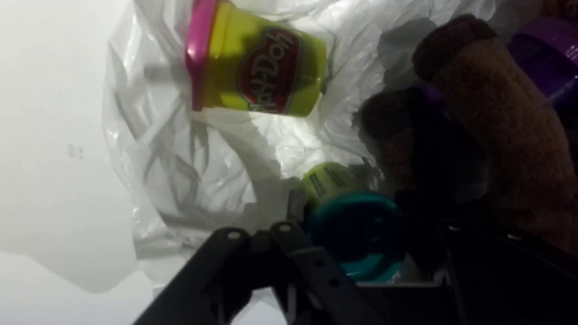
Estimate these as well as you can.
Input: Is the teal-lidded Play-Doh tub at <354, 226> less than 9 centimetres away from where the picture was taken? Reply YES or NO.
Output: NO
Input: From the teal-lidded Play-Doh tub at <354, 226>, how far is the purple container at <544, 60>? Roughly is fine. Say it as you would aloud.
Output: Ten centimetres
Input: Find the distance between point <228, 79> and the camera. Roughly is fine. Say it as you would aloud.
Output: Thirteen centimetres
